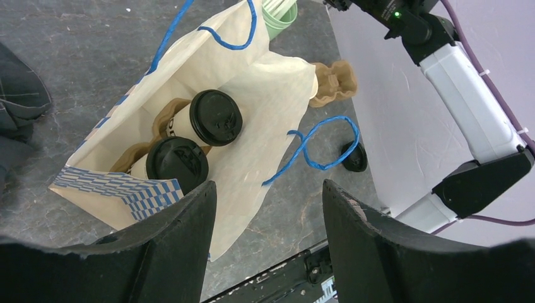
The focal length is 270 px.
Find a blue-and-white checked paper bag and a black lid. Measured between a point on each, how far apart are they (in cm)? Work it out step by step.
Blue-and-white checked paper bag: pixel (266, 79), depth ~ 38.3 cm
Black lid: pixel (216, 119), depth ~ 40.8 cm
Difference in the image plane ~ 9.2 cm
Depth difference = 40.8 - 38.3 = 2.5 cm
Total distance = sqrt(difference in the image plane**2 + depth difference**2) = sqrt(9.2**2 + 2.5**2) = 9.5 cm
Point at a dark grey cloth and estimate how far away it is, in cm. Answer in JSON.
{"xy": [24, 97], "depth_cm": 36.6}
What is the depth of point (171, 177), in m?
0.346
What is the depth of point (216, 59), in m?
0.384
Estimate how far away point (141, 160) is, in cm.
36.3
